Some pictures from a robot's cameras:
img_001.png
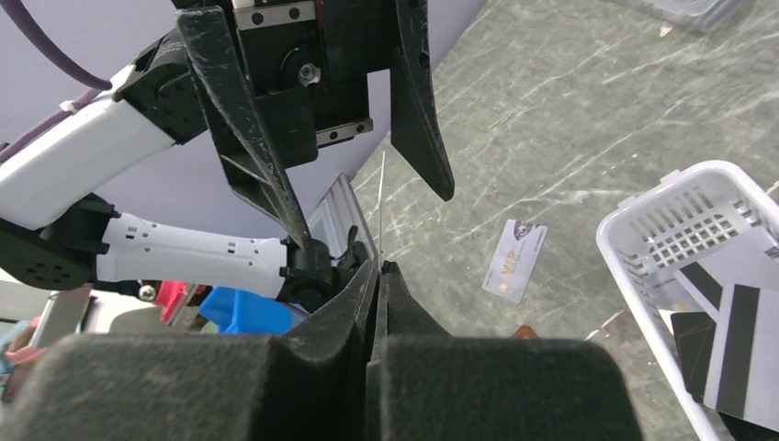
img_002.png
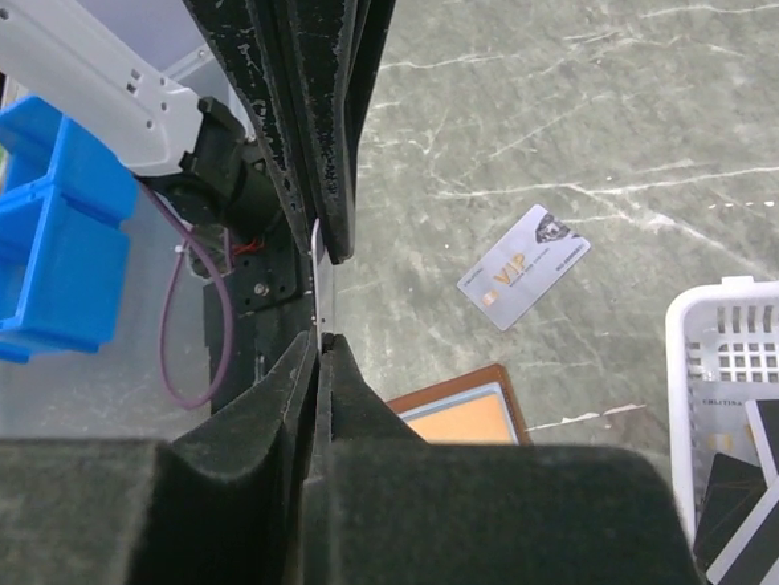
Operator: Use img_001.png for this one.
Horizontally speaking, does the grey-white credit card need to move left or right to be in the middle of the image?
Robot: Left
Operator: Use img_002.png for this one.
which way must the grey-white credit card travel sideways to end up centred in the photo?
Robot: Left
